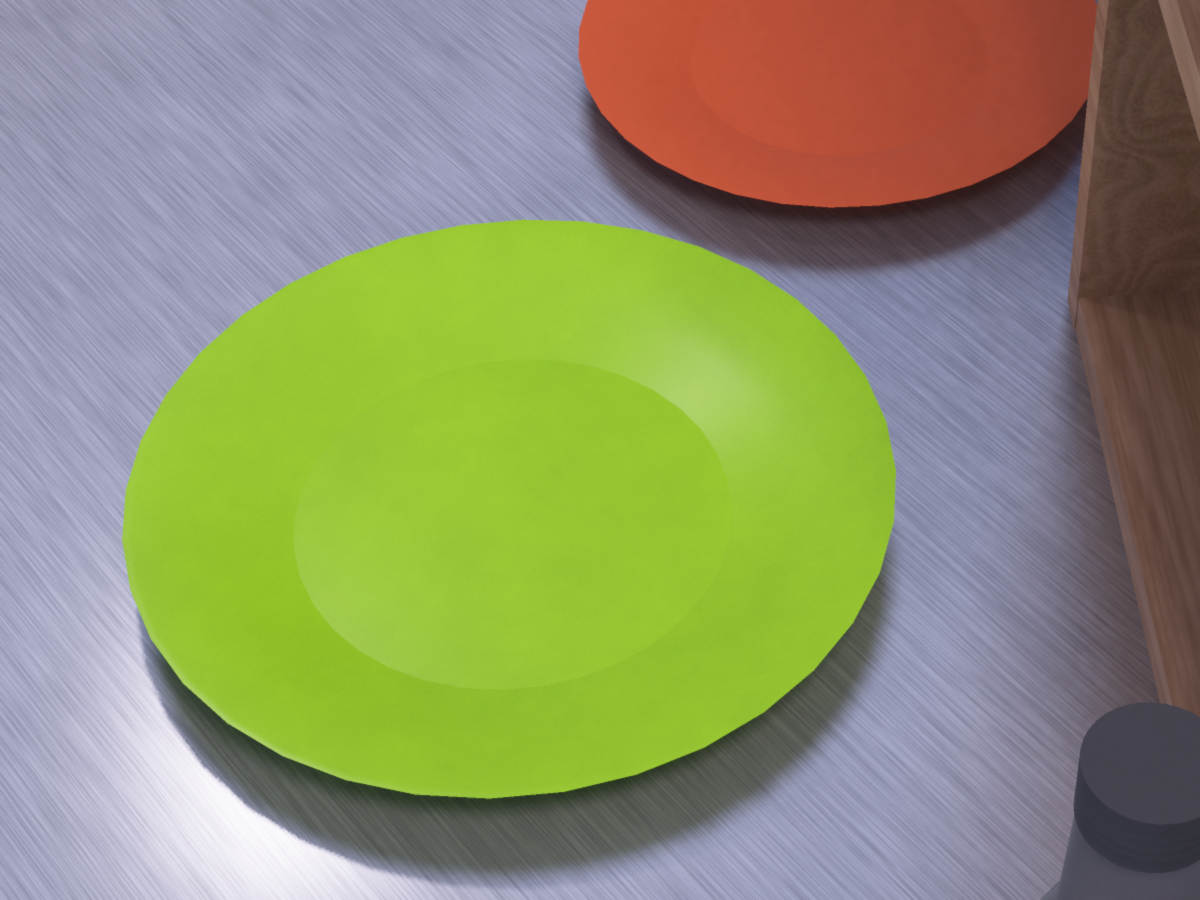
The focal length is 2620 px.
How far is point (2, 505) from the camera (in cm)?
90.4
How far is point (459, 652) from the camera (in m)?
0.84
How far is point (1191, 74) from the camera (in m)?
0.71
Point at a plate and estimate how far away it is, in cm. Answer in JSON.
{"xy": [509, 508], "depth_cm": 88.4}
